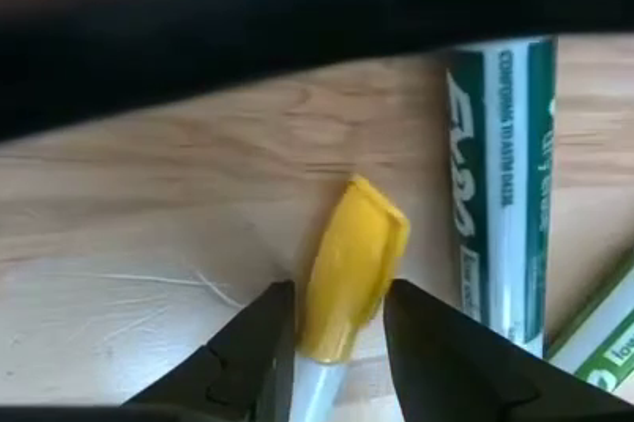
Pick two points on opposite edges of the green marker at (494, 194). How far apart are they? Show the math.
True size: about 1.8 cm
Edge pixels: (451, 194), (550, 196)
Apparent size = sqrt((550 - 451)^2 + (196 - 194)^2) = 99 px
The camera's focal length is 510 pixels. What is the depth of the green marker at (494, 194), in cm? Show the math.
Depth = focal length * true size / apparent size = 510 * 1.8 / 99 = 9.3 cm
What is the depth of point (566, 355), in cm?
13.0
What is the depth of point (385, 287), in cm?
10.3
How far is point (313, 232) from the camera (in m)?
0.100
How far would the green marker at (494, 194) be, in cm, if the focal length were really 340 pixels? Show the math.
Depth = focal length * true size / apparent size = 340 * 1.8 / 99 = 6.2 cm
